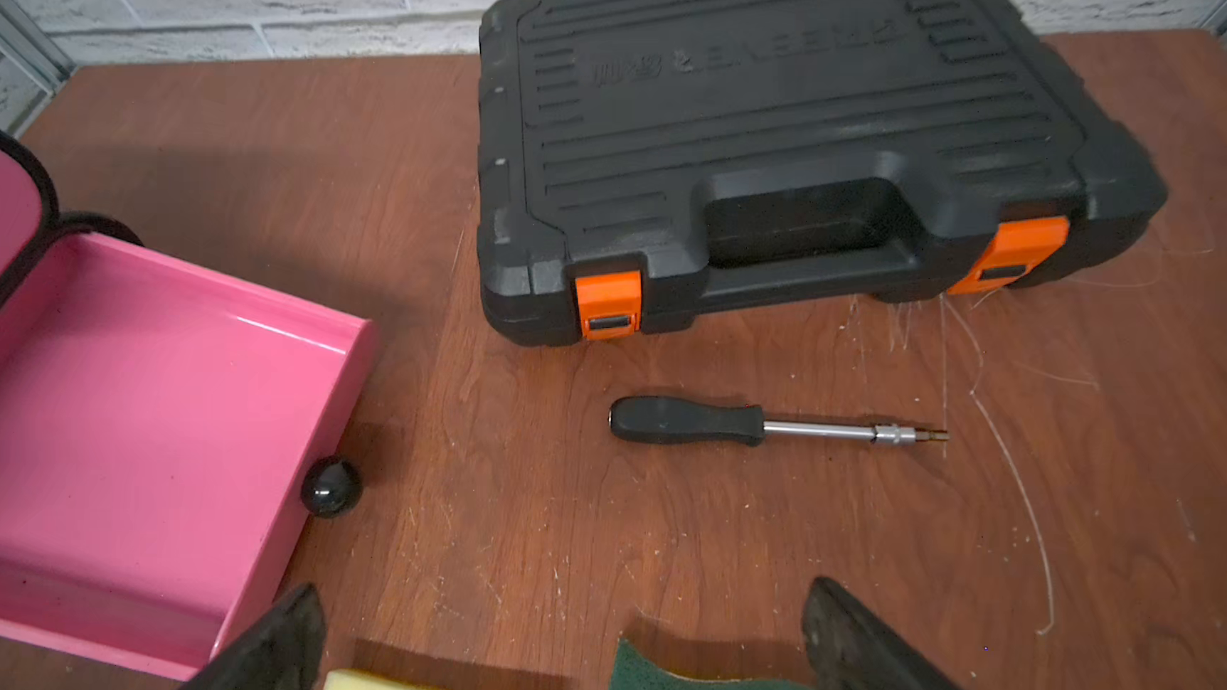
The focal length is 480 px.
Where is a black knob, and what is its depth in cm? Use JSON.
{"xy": [331, 490], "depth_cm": 24.9}
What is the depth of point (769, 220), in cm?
27.6
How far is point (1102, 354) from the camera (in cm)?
28.7
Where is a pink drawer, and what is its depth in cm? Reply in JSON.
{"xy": [131, 410], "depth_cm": 26.7}
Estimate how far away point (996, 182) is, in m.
0.25
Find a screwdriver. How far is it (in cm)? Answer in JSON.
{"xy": [644, 419], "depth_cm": 27.4}
